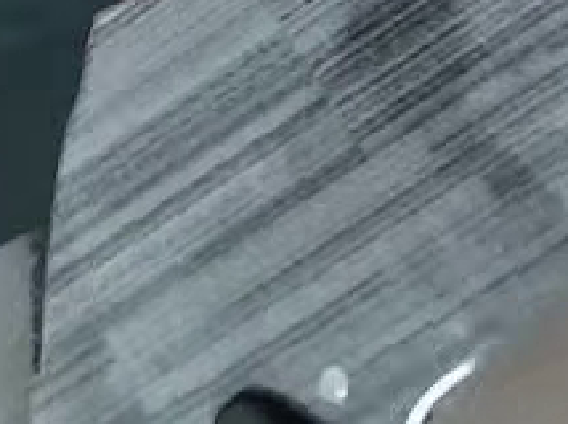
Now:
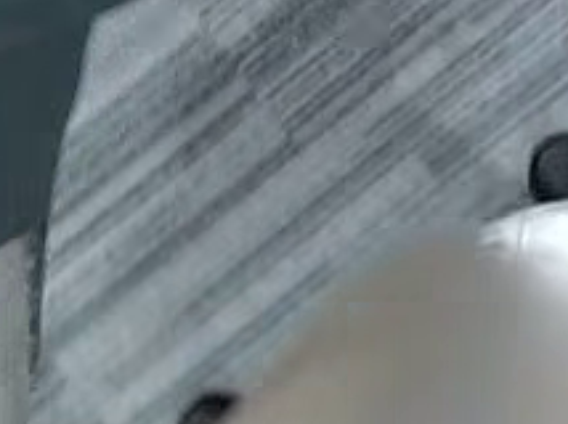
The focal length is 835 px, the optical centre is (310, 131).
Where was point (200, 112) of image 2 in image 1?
[272, 112]
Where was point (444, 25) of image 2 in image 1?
[520, 50]
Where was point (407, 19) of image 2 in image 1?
[484, 42]
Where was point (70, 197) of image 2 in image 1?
[137, 183]
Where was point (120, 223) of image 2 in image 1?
[182, 212]
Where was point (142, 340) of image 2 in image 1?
[190, 329]
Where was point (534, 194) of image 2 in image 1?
out of view
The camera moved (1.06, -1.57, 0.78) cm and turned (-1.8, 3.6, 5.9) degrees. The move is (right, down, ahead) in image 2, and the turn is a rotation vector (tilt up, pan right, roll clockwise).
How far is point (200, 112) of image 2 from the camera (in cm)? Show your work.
Same point in image 1: (272, 112)
Lens distortion: small
Corrected for the turn = (272, 112) rotated by (1.8, -3.6, -5.9) degrees = (216, 92)
Disparity in y = 92 − 112 = -20 px
Pixels from centre = 92 − 131 = -39 px
Depth = (focal length × move down − pixels from centre × move ahead) / disparity = (835 × (-1.57) − (-39) × 0.78) / (-20) = (-1310.95 − (-30.42)) / (-20) = -1280.53 / (-20) = 64.0 cm
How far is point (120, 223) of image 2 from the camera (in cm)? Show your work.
Same point in image 1: (182, 212)
Lens distortion: small
Corrected for the turn = (182, 212) rotated by (1.8, -3.6, -5.9) degrees = (136, 202)
Disparity in y = 202 − 223 = -21 px
Pixels from centre = 202 − 131 = 71 px
Depth = (focal length × move down − pixels from centre × move ahead) / disparity = (835 × (-1.57) − 71 × 0.78) / (-21) = (-1310.95 − 55.38) / (-21) = -1366.33 / (-21) = 65.1 cm
